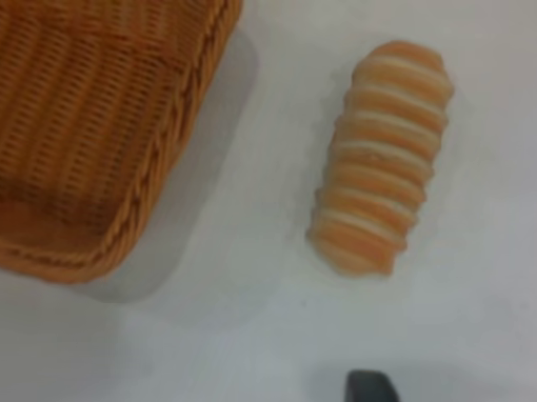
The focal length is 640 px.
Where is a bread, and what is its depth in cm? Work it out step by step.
Position in the image: (380, 158)
Endpoints: (350, 275), (412, 44)
Size in pixels = √((412 - 350)² + (275 - 44)²) = 239 px
Actual size ≈ 14.8 cm
Distance = focal length × actual size / size in pixels = 640 × 14.8 / 239 = 39.6 cm
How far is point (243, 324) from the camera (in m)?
0.398
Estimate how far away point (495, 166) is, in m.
0.408
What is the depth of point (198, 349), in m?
0.397
